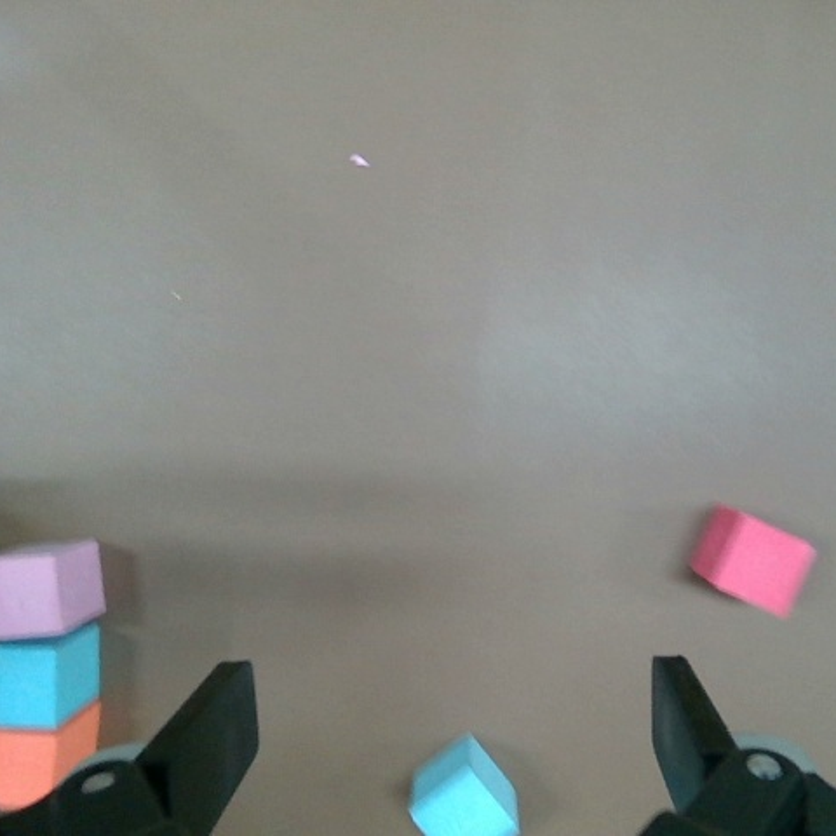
Q1. How far forward, along the gripper's axis, is the cyan block located at 464,796 from the tips of the jaws? I need it in inches.
A1. 12.3

